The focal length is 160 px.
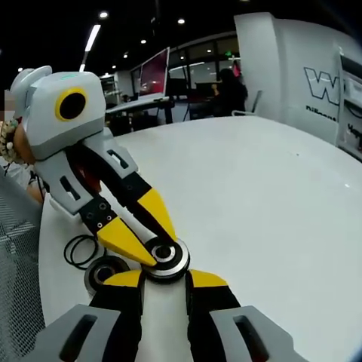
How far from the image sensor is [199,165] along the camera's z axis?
301mm

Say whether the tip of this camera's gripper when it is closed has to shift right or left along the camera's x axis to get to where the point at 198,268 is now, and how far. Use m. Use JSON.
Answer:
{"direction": "right", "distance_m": 0.026}

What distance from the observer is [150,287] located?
11.1cm

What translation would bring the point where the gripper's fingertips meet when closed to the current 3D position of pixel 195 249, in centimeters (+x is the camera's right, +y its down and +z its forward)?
(2.4, -0.4, 2.6)

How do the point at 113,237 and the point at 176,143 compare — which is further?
the point at 176,143

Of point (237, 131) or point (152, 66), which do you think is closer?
point (237, 131)

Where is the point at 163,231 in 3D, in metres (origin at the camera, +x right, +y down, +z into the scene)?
(-0.014, 0.042, 0.126)

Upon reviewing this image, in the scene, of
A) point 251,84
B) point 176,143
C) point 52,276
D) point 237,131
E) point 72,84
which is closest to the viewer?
point 72,84

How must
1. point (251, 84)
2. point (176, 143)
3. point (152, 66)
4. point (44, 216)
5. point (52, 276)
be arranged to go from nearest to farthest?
point (52, 276)
point (44, 216)
point (176, 143)
point (152, 66)
point (251, 84)

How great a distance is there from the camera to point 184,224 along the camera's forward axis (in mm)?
175

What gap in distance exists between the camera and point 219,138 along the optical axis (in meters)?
0.461

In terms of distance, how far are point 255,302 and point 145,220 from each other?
0.121m

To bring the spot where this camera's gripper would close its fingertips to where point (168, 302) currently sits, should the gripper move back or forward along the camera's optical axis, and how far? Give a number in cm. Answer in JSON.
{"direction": "back", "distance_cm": 2.1}

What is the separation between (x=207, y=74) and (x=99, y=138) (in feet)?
12.028

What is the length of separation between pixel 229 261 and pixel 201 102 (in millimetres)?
2125

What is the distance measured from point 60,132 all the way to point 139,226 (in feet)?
0.421

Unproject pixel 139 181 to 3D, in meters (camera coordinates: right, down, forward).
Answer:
(-0.036, 0.001, 0.134)

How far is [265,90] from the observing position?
174.8 cm

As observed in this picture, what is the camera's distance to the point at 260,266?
0.403 ft

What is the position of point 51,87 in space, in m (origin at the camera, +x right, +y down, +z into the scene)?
(-0.085, -0.067, 0.068)

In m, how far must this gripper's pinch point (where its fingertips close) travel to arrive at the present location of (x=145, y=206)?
0.054

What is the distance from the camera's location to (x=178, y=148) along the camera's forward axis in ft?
1.276

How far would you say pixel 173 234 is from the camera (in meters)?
0.127

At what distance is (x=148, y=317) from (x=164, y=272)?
4.2 centimetres

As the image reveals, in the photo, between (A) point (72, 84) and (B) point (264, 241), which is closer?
(A) point (72, 84)

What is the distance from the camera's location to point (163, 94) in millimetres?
584

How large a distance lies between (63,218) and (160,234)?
15.8cm
